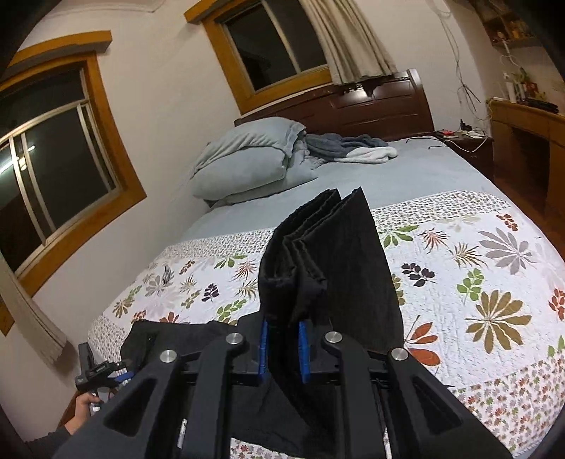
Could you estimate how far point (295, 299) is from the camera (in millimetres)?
96

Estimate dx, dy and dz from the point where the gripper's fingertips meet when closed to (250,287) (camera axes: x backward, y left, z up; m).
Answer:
(-0.525, 0.098, -0.108)

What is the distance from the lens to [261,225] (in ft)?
3.270

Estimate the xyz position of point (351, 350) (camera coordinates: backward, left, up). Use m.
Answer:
(-0.069, -0.025, -0.040)

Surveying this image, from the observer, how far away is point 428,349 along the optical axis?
0.878ft

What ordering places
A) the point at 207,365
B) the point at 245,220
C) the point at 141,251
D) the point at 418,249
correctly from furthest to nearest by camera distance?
the point at 141,251
the point at 245,220
the point at 418,249
the point at 207,365

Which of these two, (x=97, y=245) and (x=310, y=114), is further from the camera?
(x=310, y=114)

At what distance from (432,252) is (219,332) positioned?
1.774 ft

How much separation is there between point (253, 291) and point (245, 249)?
0.271 metres

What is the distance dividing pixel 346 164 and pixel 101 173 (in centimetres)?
187.6

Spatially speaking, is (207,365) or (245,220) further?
(245,220)

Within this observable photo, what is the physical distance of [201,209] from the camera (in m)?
2.163

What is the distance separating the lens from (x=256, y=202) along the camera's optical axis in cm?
130.9

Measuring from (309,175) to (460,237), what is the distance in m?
0.962

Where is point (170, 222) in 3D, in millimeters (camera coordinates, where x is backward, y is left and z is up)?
(-1814, 1031, 170)

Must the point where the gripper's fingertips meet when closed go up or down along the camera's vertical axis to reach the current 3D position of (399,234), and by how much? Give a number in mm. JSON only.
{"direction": "up", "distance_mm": 53}

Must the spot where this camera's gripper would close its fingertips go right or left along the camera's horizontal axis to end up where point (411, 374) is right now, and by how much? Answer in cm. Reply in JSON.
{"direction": "right", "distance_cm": 4.2}

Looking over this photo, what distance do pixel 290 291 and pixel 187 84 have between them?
2.476m

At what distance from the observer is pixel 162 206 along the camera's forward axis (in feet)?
5.711

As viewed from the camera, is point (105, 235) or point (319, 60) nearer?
point (105, 235)

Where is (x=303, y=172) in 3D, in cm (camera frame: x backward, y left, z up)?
(-125.1, -12.5, 40.5)

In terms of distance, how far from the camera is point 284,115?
1.778 metres

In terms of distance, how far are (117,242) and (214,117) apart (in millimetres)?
1629

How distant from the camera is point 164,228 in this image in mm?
1747

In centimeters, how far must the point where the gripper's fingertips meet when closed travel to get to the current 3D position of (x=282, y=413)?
28.2

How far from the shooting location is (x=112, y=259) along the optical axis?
1.267m

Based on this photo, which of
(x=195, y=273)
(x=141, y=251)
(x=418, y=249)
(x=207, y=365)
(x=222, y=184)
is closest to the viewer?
(x=207, y=365)
